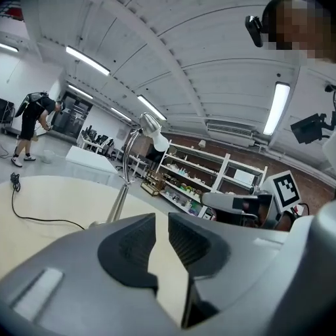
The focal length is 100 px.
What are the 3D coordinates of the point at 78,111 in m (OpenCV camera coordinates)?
(-4.489, -2.878, 3.465)

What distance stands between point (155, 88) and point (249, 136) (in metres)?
2.846

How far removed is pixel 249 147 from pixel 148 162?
407.2 cm

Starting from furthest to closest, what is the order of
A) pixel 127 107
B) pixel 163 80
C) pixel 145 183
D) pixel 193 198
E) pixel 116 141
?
pixel 116 141, pixel 127 107, pixel 145 183, pixel 193 198, pixel 163 80

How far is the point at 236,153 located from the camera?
286.8 cm

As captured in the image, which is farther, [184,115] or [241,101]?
[184,115]

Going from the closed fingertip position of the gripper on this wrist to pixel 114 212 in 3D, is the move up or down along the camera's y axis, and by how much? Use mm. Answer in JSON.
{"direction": "down", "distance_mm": 89}

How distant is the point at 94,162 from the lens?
3.525ft

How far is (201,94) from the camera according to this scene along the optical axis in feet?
6.436

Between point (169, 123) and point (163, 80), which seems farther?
point (169, 123)

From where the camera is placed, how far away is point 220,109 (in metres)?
2.199

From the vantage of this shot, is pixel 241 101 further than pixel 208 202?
Yes

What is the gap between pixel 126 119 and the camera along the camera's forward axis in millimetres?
4866

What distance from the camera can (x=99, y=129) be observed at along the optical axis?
4.275 metres

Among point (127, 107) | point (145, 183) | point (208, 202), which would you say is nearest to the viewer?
point (208, 202)

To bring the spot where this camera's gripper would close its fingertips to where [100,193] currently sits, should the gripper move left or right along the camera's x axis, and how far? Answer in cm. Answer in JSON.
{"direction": "left", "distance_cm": 45.0}

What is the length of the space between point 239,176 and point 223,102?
1836 mm

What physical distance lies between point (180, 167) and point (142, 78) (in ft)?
10.412

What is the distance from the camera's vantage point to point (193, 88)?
188.1cm

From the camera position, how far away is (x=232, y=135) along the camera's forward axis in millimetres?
2493

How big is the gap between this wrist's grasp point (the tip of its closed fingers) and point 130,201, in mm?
671

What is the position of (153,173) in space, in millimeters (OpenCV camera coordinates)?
(-596, 227, 3959)

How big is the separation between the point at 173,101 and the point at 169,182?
262.3cm

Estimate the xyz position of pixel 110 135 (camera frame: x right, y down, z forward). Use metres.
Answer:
(-3.075, -1.752, 4.697)

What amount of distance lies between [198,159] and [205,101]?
1928mm

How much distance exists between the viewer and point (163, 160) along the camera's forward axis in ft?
13.599

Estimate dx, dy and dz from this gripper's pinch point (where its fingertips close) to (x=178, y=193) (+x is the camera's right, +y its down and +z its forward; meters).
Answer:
(0.360, 0.841, 3.325)
